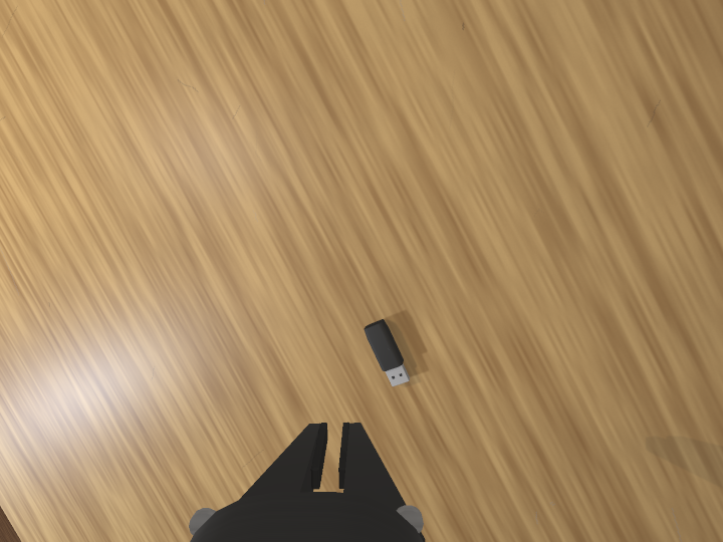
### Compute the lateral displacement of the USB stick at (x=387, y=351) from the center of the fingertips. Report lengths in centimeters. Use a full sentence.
The lateral shift required before the jaws line up with the USB stick at (x=387, y=351) is 2.5 cm right.

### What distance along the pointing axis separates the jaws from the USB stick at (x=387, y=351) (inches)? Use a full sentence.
The forward offset of the USB stick at (x=387, y=351) from the gripper's fingertips along the approach axis is 4.3 in.

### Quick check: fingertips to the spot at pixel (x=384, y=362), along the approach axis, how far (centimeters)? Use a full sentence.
The along-axis distance from the fingertips to the spot at pixel (x=384, y=362) works out to 11.0 cm.

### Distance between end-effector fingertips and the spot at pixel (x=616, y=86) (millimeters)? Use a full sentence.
From the end effector fingertips to the spot at pixel (x=616, y=86) it is 213 mm.

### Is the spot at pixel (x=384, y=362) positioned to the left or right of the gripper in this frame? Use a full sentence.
Measured against the claw, the spot at pixel (x=384, y=362) lies right.

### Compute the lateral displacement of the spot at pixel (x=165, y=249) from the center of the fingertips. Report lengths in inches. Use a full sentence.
The arm's lateral step to align the jaws with the spot at pixel (x=165, y=249) is 5.3 in left.

